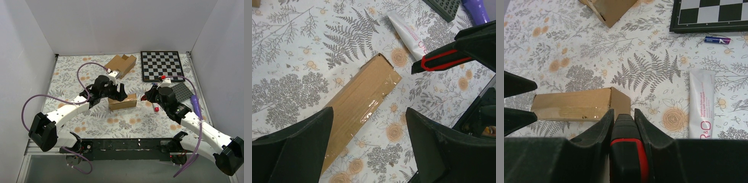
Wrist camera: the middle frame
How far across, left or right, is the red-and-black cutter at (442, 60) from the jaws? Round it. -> 0.10 metres to the right.
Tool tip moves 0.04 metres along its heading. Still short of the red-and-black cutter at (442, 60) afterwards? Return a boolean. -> True
